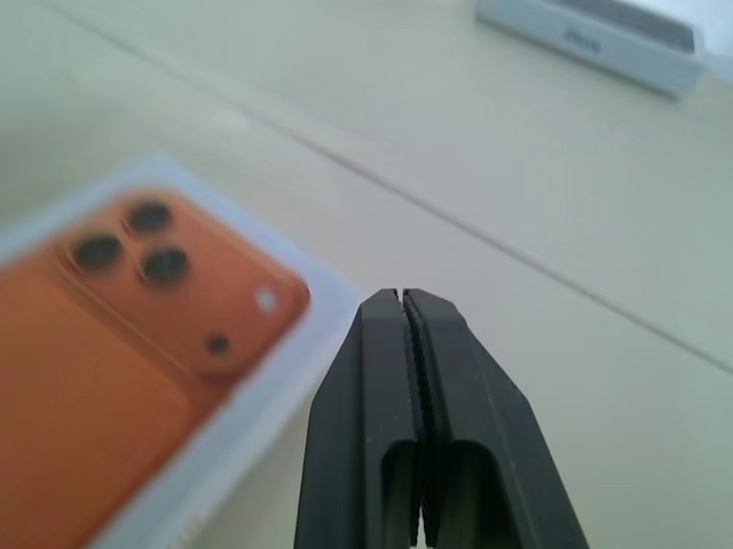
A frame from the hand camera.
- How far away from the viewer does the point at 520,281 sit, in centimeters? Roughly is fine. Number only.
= 22
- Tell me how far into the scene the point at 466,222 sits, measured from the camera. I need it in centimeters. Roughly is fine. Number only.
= 24
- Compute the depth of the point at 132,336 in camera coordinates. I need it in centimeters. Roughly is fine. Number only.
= 14
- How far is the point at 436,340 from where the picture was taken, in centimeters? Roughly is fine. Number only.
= 7
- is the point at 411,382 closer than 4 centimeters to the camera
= no
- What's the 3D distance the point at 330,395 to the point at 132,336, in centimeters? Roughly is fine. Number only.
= 10
